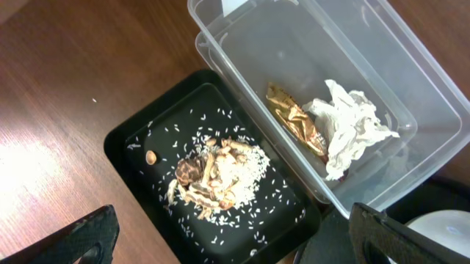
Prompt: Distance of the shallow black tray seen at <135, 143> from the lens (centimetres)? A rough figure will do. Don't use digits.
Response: thirty-six centimetres

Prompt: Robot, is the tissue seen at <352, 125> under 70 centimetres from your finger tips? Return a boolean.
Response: true

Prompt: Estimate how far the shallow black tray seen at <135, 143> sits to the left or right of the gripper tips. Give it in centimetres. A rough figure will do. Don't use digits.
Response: left by fifteen centimetres

